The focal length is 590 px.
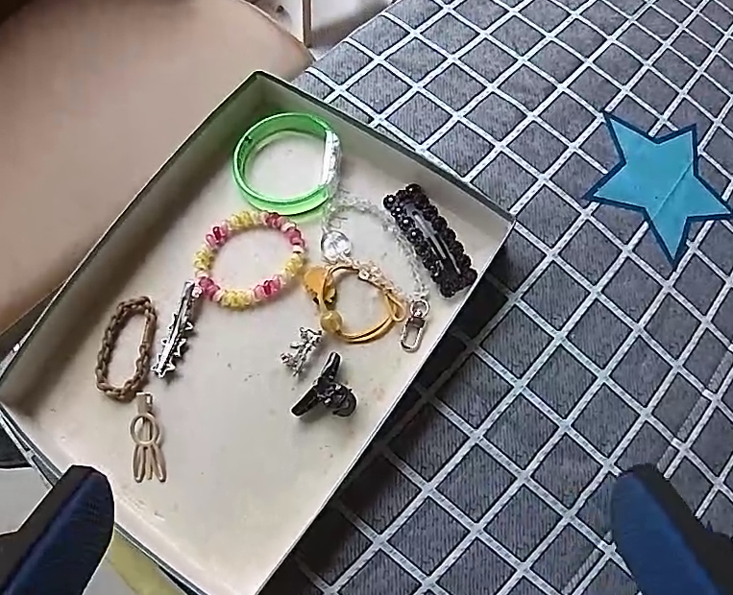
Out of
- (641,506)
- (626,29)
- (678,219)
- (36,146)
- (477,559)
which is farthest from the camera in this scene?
(36,146)

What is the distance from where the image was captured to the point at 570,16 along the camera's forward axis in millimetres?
466

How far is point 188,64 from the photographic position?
591 millimetres

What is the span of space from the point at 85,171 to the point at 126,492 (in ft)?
1.166

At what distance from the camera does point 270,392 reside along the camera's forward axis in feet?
1.169

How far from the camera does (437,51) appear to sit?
1.463 feet

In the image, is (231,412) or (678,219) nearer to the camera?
(231,412)

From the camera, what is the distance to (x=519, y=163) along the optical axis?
1.353 ft

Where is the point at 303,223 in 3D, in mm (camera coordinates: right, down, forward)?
(-42, -50, 390)

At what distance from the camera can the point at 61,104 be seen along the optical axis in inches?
22.73

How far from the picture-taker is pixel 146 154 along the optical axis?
0.551m

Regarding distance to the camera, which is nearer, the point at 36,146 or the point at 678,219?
the point at 678,219

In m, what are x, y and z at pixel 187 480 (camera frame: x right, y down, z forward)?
(-0.110, 0.112, 0.340)

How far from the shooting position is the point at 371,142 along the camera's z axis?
390mm

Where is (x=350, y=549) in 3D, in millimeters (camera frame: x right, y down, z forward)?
(-10, 150, 330)

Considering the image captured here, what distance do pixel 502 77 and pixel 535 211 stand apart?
12.3 cm

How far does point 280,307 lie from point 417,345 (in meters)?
0.089

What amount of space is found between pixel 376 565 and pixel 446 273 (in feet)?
0.616

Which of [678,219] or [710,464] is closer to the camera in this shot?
[710,464]

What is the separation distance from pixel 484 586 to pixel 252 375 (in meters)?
0.195

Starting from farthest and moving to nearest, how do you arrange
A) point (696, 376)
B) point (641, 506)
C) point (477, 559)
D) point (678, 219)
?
1. point (678, 219)
2. point (696, 376)
3. point (477, 559)
4. point (641, 506)

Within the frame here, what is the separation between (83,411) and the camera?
351 millimetres

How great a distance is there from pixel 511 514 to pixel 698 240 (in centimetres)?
24.9
